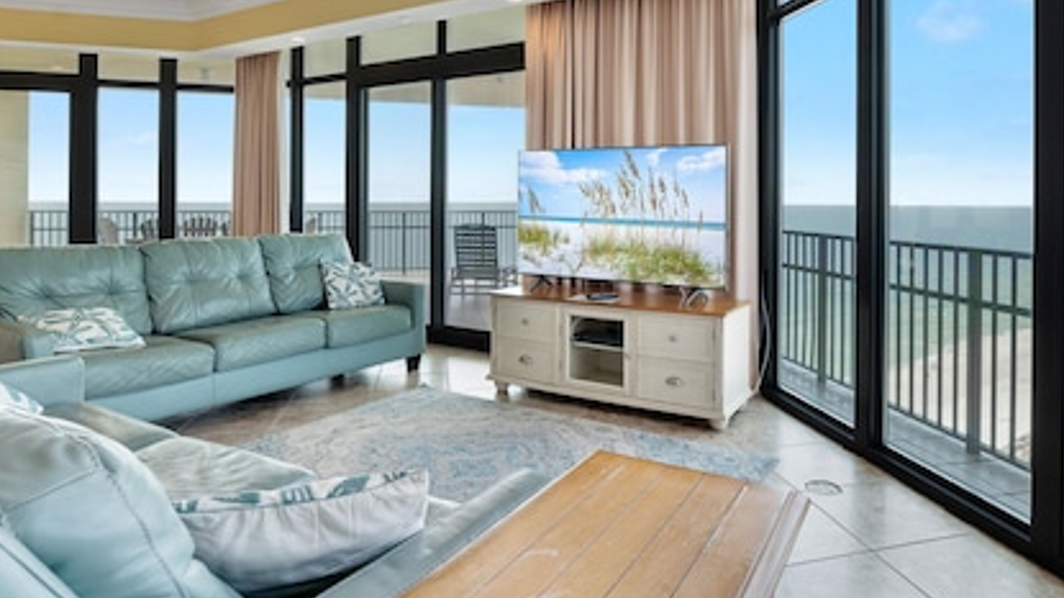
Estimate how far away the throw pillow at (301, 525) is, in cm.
107.0
